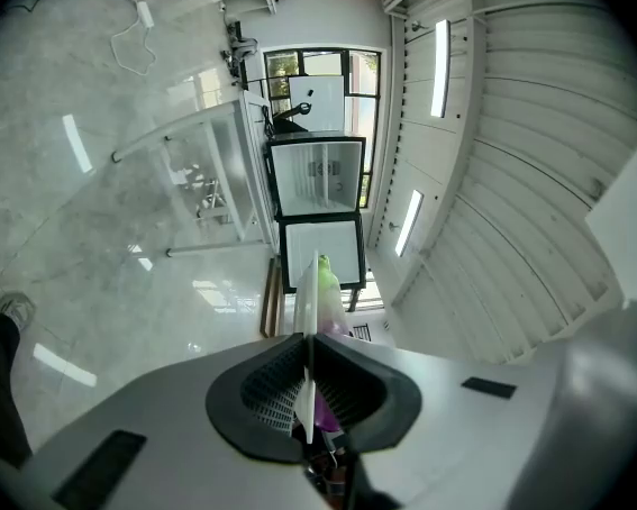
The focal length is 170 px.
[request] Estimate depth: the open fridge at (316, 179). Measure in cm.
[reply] 99.9 centimetres
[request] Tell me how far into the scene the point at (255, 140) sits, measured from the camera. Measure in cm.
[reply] 59.7 centimetres
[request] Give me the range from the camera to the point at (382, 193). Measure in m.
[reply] 3.814 metres
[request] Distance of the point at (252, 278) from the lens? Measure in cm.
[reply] 254.2 centimetres
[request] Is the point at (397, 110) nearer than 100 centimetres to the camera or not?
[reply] No
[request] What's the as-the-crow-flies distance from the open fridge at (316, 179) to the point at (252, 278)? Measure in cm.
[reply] 203.6 centimetres
